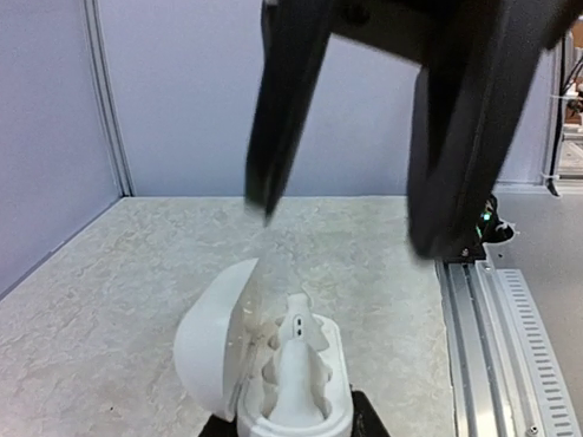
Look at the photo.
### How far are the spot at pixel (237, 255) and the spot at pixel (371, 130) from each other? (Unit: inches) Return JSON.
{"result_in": 15}

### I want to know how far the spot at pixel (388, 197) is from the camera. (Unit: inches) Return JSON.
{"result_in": 31}

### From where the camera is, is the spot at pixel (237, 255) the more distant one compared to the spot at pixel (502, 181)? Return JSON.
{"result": false}

